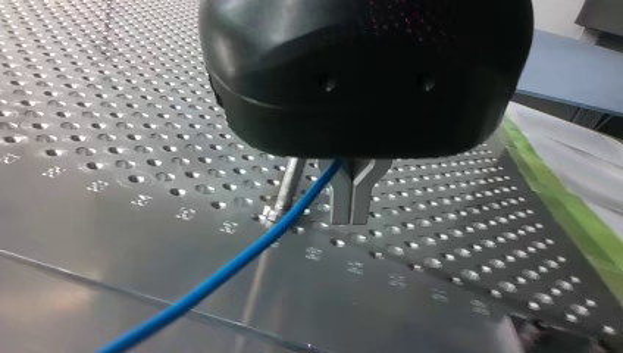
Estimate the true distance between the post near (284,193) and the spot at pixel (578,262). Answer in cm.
19.5 centimeters
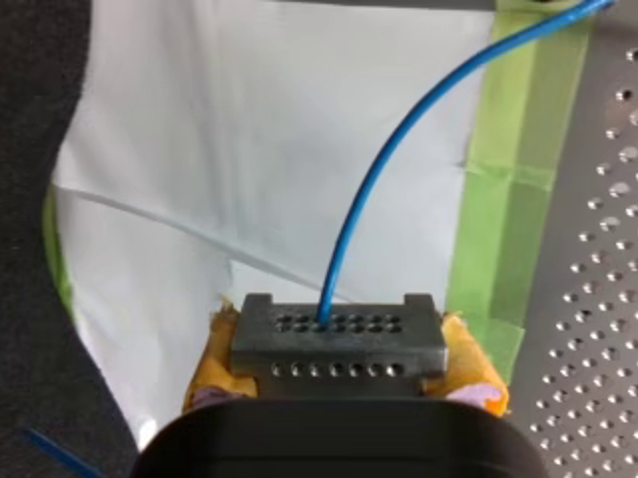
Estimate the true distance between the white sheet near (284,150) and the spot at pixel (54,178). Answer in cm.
25.0 centimeters
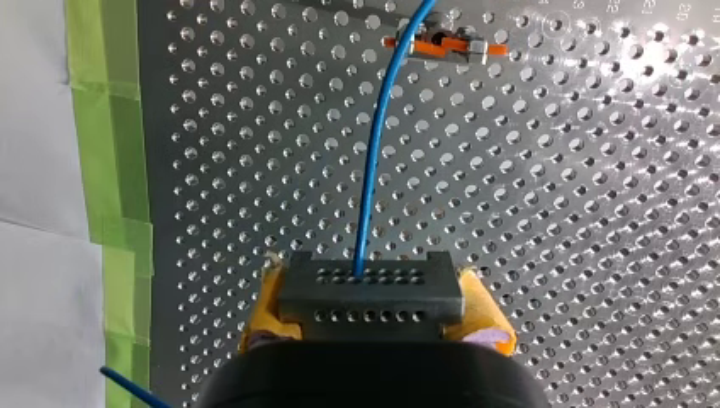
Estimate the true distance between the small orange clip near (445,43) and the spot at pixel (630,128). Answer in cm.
21.0 centimeters
